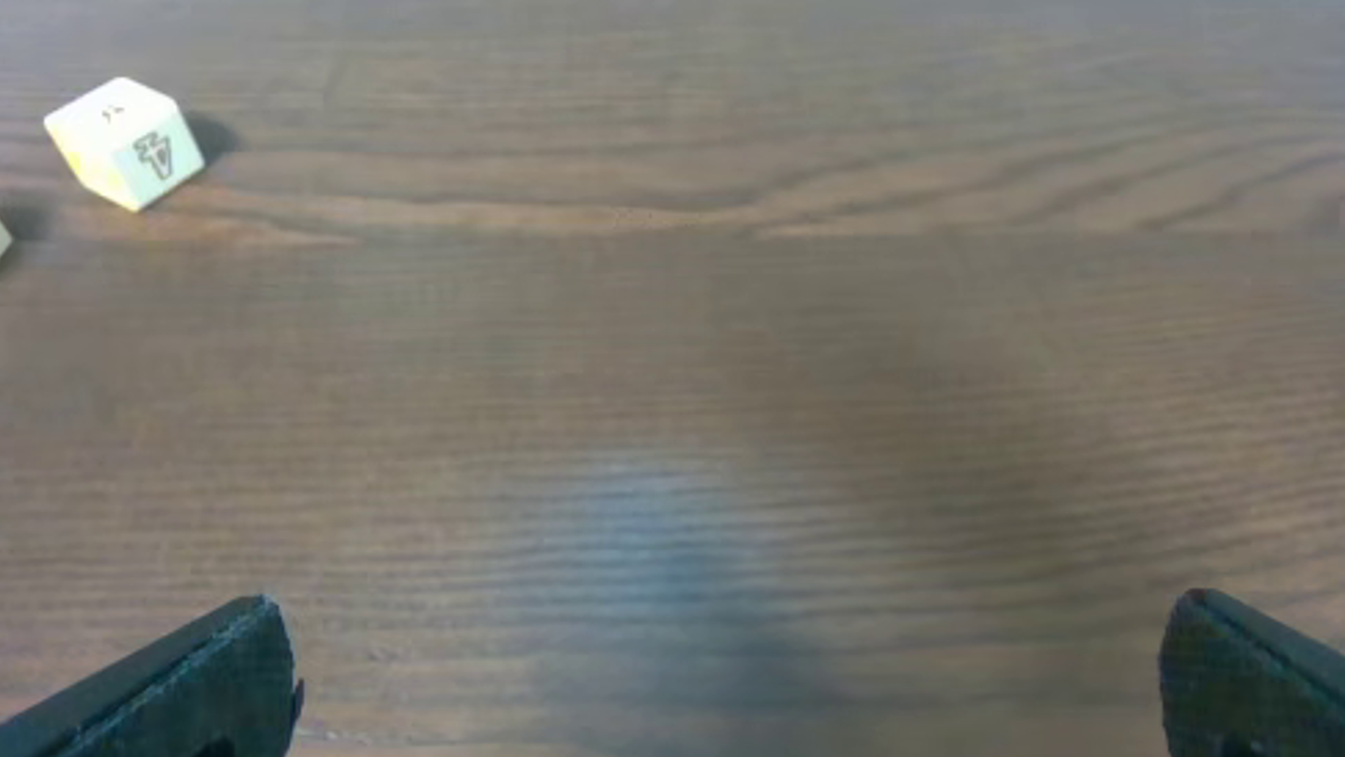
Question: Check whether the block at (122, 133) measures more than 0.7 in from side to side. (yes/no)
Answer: yes

